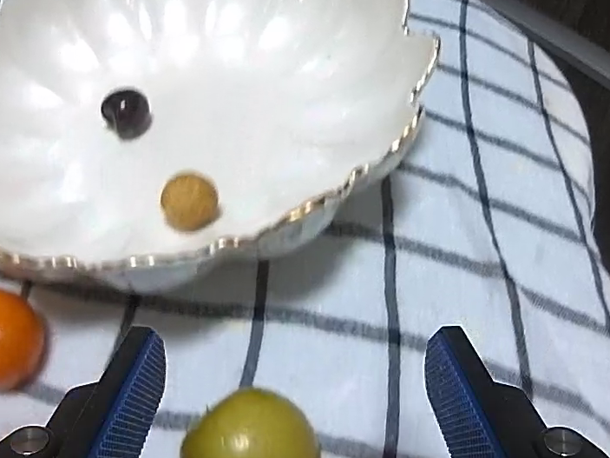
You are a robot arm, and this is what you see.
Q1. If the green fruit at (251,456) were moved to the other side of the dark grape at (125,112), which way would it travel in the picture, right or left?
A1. left

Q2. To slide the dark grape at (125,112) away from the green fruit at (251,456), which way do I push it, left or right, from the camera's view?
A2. left

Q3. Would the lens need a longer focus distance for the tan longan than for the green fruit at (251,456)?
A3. yes

